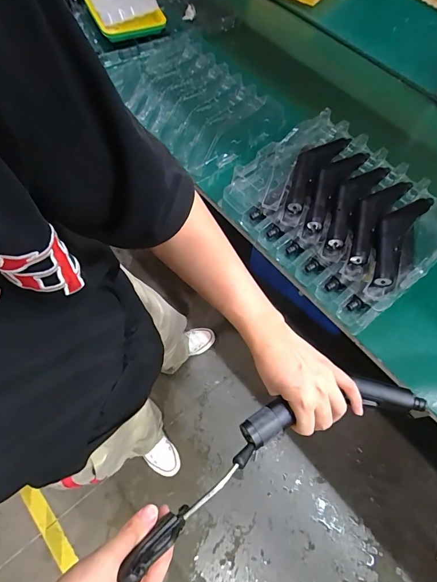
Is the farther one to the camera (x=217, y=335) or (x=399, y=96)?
(x=217, y=335)

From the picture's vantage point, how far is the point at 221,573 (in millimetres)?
1012

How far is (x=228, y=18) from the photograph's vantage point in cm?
92.8

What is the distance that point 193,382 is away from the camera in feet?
4.17

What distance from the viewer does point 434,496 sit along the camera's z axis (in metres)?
1.09

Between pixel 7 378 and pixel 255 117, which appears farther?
pixel 255 117

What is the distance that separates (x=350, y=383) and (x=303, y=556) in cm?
95.8

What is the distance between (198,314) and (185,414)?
0.37 m

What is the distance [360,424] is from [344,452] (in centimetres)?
11.0

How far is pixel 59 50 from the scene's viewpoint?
0.21 metres

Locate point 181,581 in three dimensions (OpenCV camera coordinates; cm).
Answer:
(-11.0, 85.3, 99.7)

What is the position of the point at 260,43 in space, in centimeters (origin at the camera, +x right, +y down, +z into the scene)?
(12.2, -71.9, 103.4)

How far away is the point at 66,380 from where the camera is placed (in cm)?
30.3

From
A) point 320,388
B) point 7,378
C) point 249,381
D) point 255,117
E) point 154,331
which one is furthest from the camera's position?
point 249,381

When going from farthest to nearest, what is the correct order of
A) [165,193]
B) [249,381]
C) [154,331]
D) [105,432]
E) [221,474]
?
[249,381]
[221,474]
[154,331]
[105,432]
[165,193]

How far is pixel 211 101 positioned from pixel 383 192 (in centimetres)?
45.3

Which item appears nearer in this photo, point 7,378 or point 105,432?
point 7,378

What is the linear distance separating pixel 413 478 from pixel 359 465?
0.17 m

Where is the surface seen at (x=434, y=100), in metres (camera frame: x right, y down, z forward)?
(0.543, -0.476, 0.887)

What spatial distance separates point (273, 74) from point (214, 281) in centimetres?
96.4

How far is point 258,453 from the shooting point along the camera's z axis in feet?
3.83

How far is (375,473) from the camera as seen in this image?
112.6 centimetres

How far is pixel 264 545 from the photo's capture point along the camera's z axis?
1047 mm
